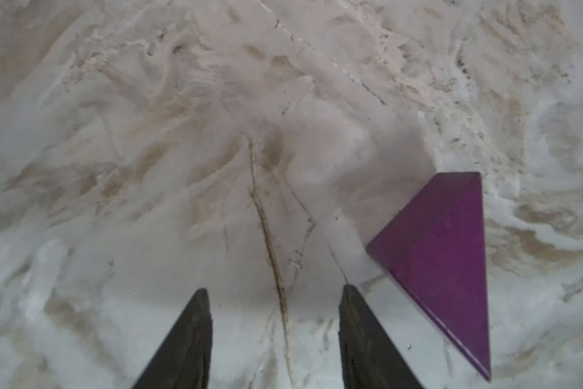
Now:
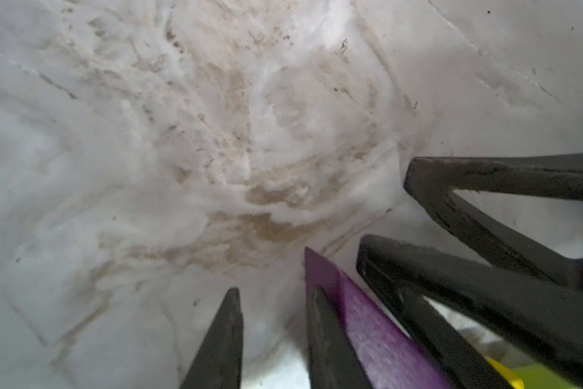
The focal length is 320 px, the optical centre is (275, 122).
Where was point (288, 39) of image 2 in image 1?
[566, 77]
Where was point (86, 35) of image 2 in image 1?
[396, 56]
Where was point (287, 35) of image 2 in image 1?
[566, 73]
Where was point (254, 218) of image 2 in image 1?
[520, 232]
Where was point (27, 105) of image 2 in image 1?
[351, 104]
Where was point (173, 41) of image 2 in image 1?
[462, 68]
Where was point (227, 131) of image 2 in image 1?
[502, 151]
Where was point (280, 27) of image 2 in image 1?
[559, 65]
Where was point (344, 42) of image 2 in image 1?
out of view
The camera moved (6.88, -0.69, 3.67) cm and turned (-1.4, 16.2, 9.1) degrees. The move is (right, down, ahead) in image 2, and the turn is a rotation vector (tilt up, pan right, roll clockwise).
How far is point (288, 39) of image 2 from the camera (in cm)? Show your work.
In image 1: (566, 77)
Lens distortion: small
Corrected for the turn = (566, 77) rotated by (1.4, -16.2, -9.1) degrees = (424, 46)
Parallax in x = 424 - 288 = 136 px
Pixels from centre = 424 - 275 = 149 px
Depth = (focal length * move right - pixels from centre * move ahead) / parallax = (320 * 6.88 - 149 * 3.67) / 136 = (2201.6 - 546.83) / 136 = 1654.77 / 136 = 12.2 cm
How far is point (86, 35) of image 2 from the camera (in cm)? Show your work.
In image 1: (396, 56)
Lens distortion: small
Corrected for the turn = (396, 56) rotated by (1.4, -16.2, -9.1) degrees = (289, 41)
Parallax in x = 289 - 86 = 203 px
Pixels from centre = 289 - 275 = 14 px
Depth = (focal length * move right - pixels from centre * move ahead) / parallax = (320 * 6.88 - 14 * 3.67) / 203 = (2201.6 - 51.38) / 203 = 2150.22 / 203 = 10.6 cm
